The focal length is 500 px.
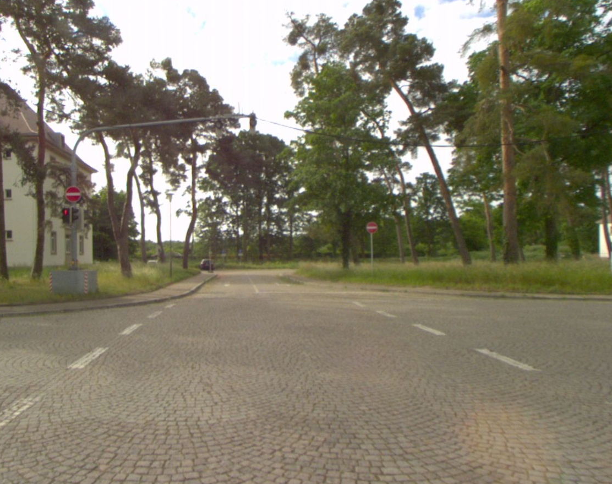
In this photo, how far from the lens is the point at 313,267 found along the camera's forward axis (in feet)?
132

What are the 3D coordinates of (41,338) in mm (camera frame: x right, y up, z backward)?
(-5515, -2003, -9482)

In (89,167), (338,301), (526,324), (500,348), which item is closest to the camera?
(500,348)

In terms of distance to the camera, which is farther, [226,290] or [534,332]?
[226,290]

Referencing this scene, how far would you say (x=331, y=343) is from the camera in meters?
9.32

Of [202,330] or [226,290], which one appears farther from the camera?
[226,290]

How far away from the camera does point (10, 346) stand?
8606mm

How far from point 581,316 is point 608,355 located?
18.0 feet

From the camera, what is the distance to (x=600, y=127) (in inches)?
1325

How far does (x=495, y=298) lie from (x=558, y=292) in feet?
8.06

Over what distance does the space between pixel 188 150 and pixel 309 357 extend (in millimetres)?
21093

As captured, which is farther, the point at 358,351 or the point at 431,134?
the point at 431,134

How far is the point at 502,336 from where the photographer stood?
35.5 feet

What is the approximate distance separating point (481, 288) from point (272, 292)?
8899 mm

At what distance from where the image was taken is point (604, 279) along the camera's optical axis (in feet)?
71.7

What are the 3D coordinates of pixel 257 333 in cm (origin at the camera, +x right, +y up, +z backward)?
(-111, -192, -1031)

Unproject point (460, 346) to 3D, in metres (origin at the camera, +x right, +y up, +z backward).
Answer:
(2.62, -1.87, -9.51)

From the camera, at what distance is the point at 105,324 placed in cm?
1174

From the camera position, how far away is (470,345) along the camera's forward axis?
31.7ft

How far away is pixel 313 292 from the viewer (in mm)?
22593

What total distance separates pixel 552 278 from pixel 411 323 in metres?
12.1

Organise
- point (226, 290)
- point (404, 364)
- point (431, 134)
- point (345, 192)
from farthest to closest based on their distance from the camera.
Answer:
1. point (431, 134)
2. point (345, 192)
3. point (226, 290)
4. point (404, 364)

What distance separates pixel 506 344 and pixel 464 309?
6.28m
